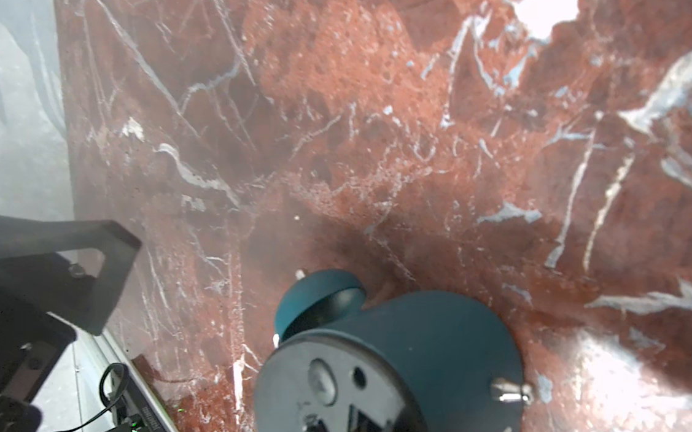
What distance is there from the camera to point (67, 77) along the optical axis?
1.617ft

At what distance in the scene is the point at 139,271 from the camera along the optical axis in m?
0.41

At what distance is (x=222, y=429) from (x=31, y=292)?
0.543 feet

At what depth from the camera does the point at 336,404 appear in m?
0.11

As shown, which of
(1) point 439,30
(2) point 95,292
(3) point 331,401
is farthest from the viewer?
(2) point 95,292

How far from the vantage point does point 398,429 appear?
0.10 m

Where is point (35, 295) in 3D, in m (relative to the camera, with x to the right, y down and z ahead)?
(-0.134, 0.034, 0.208)

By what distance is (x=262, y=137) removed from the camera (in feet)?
0.74

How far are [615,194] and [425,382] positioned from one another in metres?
0.07

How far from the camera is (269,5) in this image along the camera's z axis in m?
0.21

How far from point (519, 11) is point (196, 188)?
234mm

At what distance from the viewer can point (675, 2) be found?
0.09 metres

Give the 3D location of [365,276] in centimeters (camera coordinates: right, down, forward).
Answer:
(1.0, 2.5, 17.9)

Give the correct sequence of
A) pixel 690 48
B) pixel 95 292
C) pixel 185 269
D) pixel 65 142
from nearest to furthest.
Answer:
pixel 690 48, pixel 95 292, pixel 185 269, pixel 65 142

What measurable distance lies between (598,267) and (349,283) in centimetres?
8.5

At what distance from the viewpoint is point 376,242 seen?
172 mm

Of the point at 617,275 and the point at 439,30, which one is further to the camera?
the point at 439,30

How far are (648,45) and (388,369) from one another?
98 mm

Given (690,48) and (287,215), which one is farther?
(287,215)

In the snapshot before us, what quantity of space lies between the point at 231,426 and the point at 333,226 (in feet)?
0.62

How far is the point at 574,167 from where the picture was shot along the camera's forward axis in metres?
0.11

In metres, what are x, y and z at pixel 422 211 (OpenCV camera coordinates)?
(0.029, -0.001, 0.151)

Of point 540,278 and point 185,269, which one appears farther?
point 185,269
